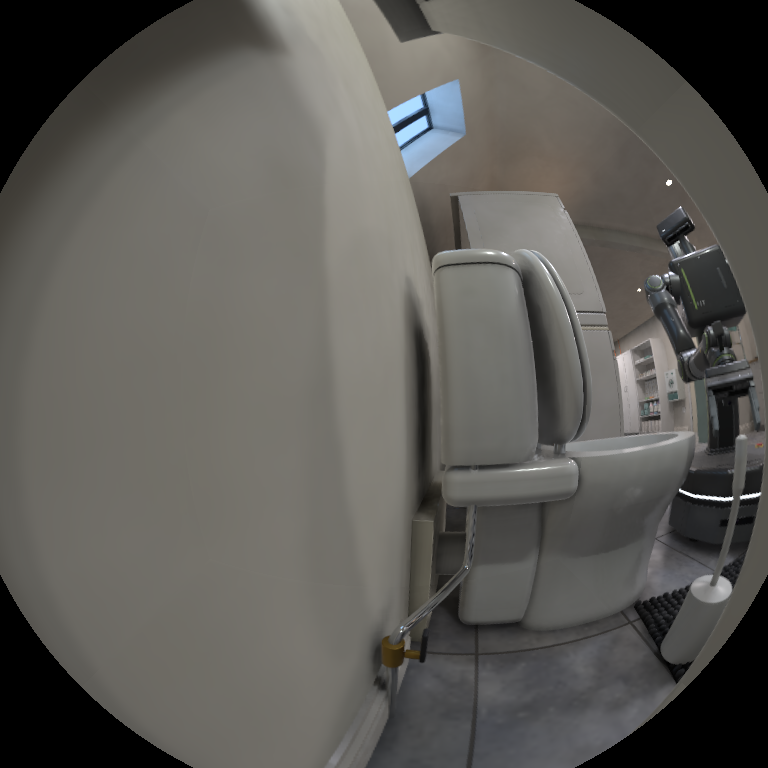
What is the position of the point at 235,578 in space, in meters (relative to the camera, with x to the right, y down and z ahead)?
(-0.054, 0.071, 0.064)

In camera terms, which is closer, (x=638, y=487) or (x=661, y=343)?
(x=638, y=487)

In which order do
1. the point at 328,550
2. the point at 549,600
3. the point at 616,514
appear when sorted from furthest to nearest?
the point at 549,600 > the point at 616,514 > the point at 328,550

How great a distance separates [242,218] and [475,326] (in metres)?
0.36

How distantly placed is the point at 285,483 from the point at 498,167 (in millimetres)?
2371

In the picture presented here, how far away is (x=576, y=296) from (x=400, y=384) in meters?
1.07

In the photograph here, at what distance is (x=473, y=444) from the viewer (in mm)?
351

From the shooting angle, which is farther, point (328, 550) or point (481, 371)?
point (481, 371)

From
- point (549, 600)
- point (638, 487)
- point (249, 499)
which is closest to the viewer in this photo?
point (249, 499)

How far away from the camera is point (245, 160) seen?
0.231 feet

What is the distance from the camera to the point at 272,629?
0.232 feet

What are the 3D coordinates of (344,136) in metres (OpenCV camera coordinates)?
(-0.039, -0.244, 0.169)

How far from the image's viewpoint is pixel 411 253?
1.772ft

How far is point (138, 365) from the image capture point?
45mm

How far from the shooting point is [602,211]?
1.47 metres

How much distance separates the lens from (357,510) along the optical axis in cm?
17.9

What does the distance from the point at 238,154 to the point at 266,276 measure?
0.198 feet

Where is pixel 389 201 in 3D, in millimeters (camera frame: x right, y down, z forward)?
(9, -297, 348)

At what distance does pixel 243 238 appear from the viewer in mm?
80

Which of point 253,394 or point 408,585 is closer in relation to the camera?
point 253,394

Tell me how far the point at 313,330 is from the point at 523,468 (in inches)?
13.90

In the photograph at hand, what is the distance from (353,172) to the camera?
0.638ft

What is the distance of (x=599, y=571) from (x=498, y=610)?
0.733 feet
